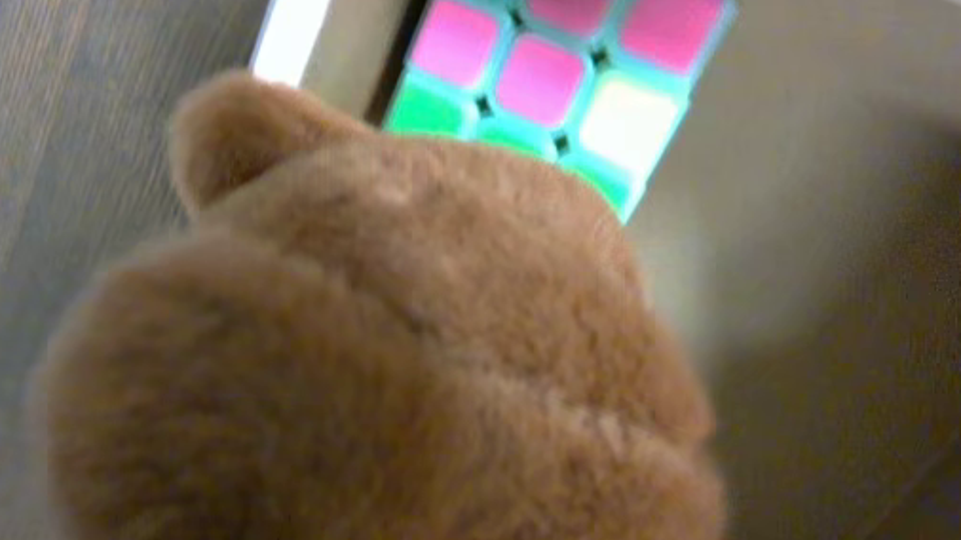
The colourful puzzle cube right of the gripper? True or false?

True

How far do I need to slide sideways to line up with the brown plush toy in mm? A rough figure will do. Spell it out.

Left four millimetres

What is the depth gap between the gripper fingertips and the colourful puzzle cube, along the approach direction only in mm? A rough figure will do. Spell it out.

Sixty-two millimetres

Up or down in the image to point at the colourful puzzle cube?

Up

